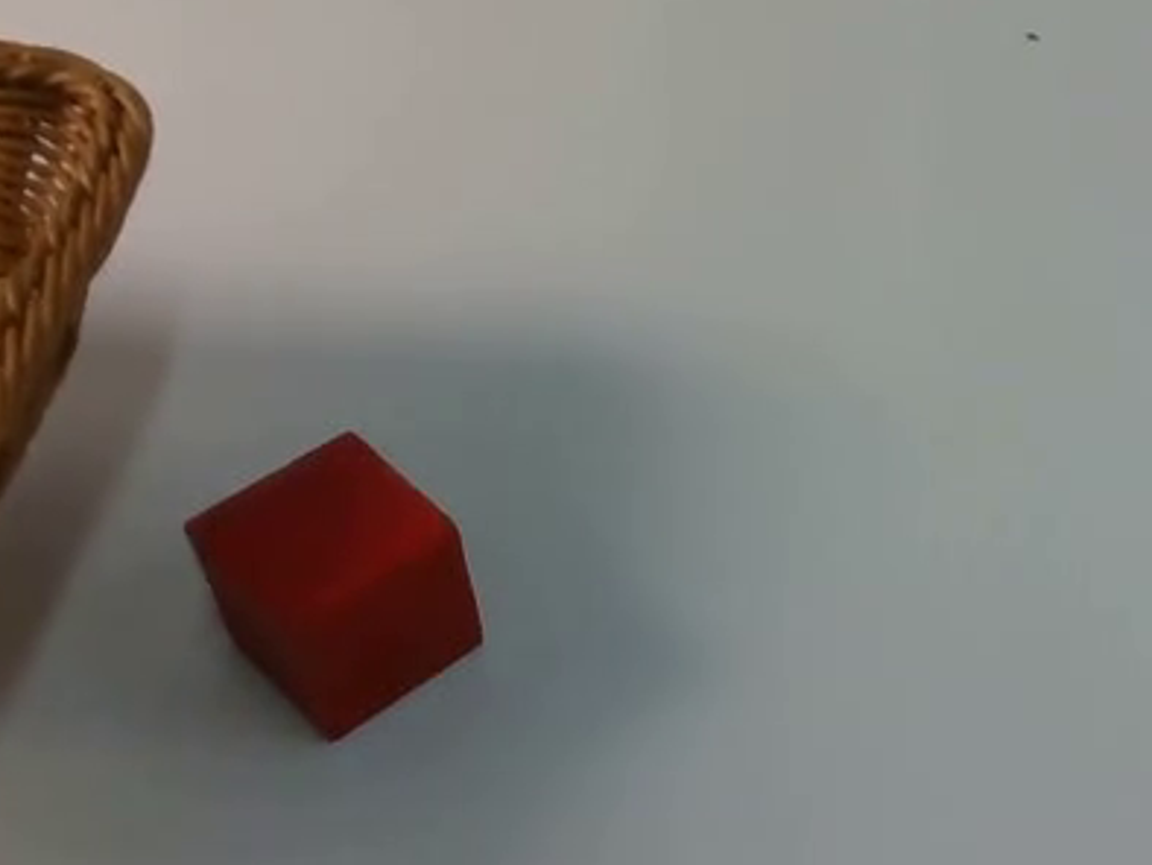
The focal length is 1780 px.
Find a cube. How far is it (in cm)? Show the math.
Location: (334, 582)
Edge pixels: (276, 470), (409, 691)
Apparent span = sqrt((409 - 276)^2 + (691 - 470)^2) = 258 px
Physical span ≈ 6.7 cm
Distance from the camera = focal length * physical span / apparent span = 1780 * 6.7 / 258 = 46.2 cm
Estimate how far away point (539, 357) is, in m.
0.57
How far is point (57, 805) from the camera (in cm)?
45.9
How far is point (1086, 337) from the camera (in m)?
0.57
